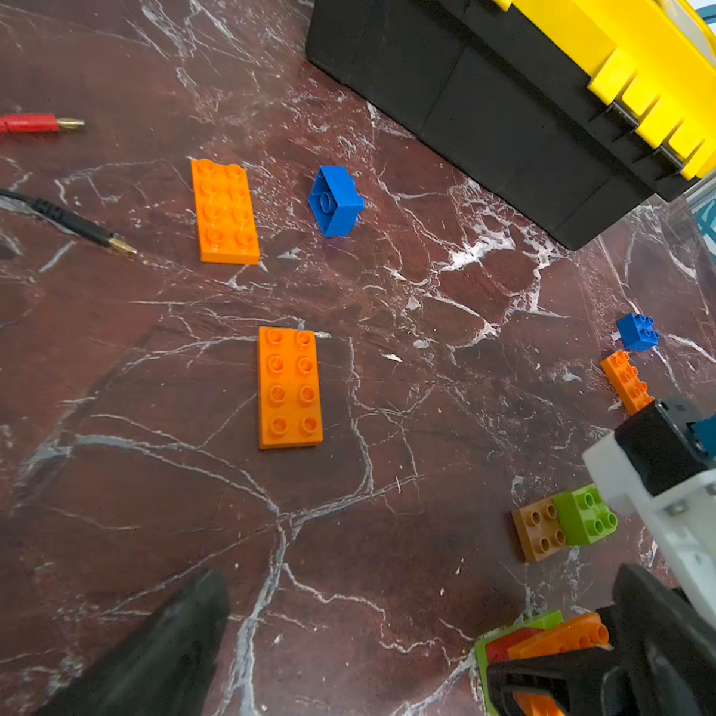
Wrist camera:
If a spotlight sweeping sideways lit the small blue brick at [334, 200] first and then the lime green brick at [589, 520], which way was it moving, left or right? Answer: right
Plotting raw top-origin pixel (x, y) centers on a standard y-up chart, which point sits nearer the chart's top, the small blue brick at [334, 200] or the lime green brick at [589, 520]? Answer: the lime green brick
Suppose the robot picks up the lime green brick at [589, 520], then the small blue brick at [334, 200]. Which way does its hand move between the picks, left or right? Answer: left
